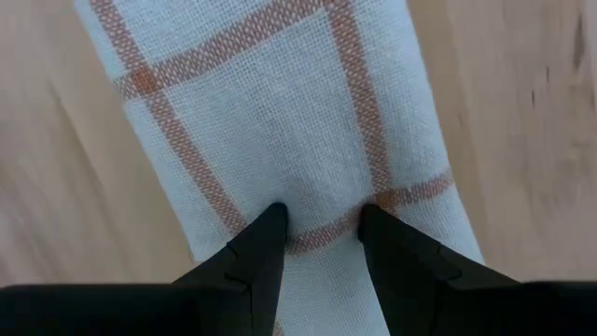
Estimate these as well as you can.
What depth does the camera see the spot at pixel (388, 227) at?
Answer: 8.5 cm
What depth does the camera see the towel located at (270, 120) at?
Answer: 9.4 cm
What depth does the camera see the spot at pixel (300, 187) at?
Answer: 10.0 cm
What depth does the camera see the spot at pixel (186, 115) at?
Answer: 9.3 cm
